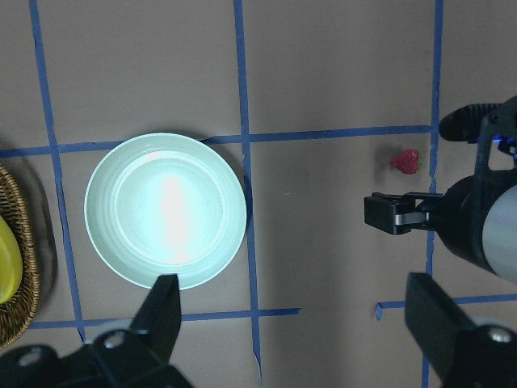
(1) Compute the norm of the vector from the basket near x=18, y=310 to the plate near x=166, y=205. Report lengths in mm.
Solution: approx 233 millimeters
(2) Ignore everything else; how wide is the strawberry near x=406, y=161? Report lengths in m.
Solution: Somewhere near 0.032 meters.
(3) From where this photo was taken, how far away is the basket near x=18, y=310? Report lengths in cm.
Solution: Roughly 48.2 centimeters from the viewpoint.
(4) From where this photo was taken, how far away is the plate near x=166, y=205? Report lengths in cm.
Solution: Roughly 47.9 centimeters from the viewpoint.
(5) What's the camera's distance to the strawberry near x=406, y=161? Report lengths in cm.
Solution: I'd estimate 45.1 centimeters.
